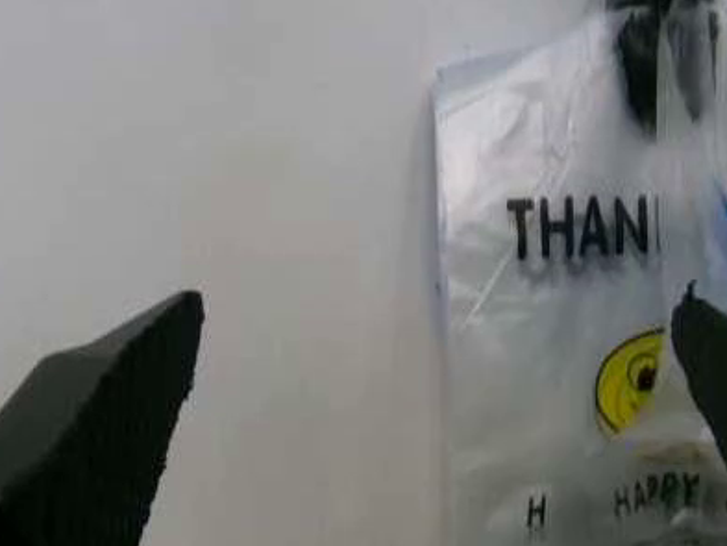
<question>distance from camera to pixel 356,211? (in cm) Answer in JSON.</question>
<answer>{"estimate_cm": 41.3}</answer>
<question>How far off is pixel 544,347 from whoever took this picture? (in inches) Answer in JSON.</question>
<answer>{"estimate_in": 15.3}</answer>
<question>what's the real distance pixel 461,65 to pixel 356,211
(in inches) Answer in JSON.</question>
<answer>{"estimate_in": 3.9}</answer>
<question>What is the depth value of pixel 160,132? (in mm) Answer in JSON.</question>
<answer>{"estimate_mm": 394}</answer>
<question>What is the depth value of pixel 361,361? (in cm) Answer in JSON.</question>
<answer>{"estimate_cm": 42.1}</answer>
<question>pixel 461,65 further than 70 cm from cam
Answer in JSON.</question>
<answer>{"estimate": false}</answer>
